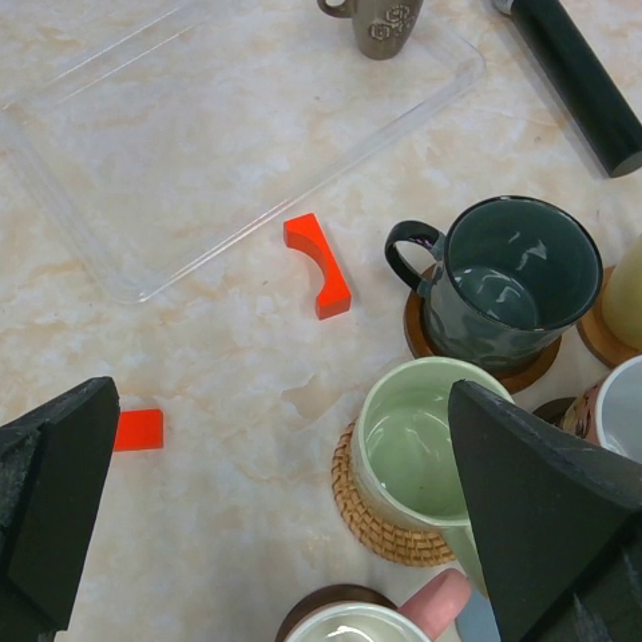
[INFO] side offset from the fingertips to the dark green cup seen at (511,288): 16.7 cm to the right
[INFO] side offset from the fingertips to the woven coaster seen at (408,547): 8.1 cm to the right
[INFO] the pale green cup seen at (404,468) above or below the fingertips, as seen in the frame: below
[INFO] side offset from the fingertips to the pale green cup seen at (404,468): 8.1 cm to the right
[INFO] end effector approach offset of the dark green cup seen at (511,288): 20.4 cm
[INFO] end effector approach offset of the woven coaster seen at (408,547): 4.3 cm
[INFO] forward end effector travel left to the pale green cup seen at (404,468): 8.7 cm
